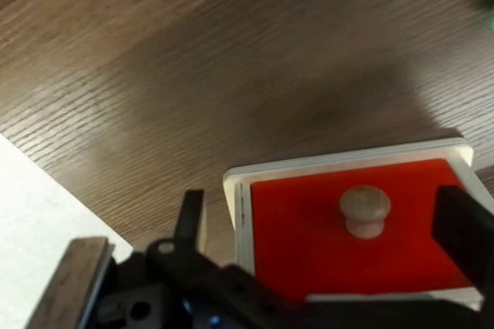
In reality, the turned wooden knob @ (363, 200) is 2.1 centimeters wide.
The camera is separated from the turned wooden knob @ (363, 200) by 19.8 centimeters.
